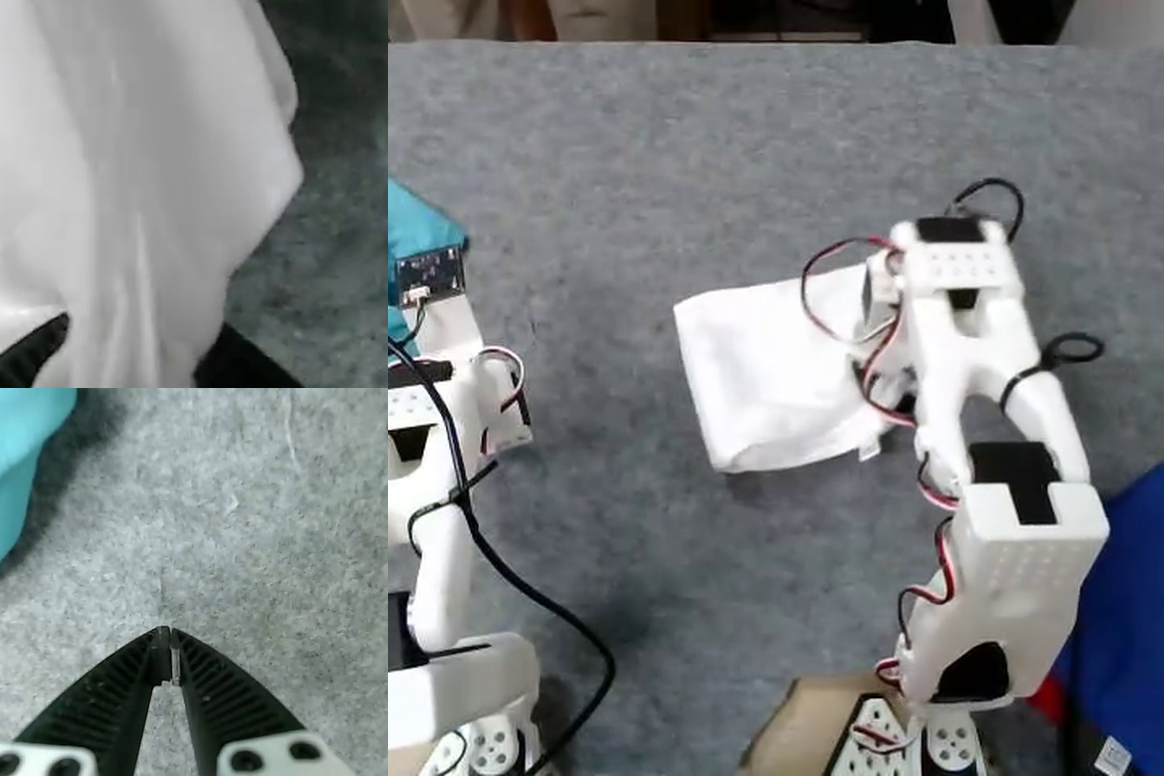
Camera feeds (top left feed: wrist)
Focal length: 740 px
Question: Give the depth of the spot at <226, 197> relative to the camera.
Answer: 122 mm.

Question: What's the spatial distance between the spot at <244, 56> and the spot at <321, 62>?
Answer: 13 mm.

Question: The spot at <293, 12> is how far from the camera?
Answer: 113 mm.

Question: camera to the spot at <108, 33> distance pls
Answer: 114 mm.

